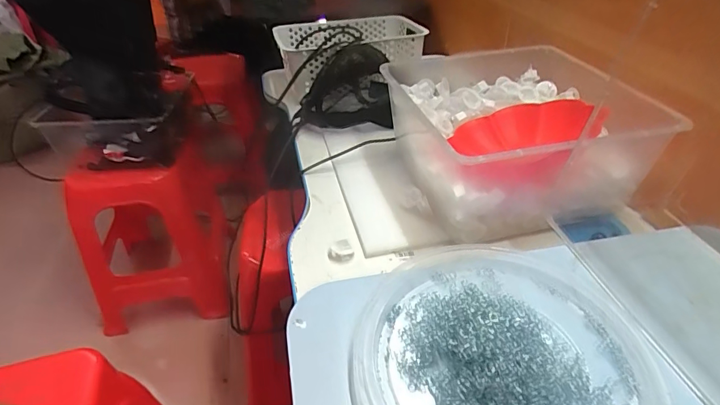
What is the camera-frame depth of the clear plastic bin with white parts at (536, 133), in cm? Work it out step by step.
Opposite edges: (410, 175), (689, 119)
Real size across the line of sight: about 39.9 cm
Size in the image = sqrt((689 - 410)^2 + (175 - 119)^2) = 285 px
Focal length: about 440 px
Distance = focal length * real size / size in the image = 440 * 39.9 / 285 = 61.6 cm
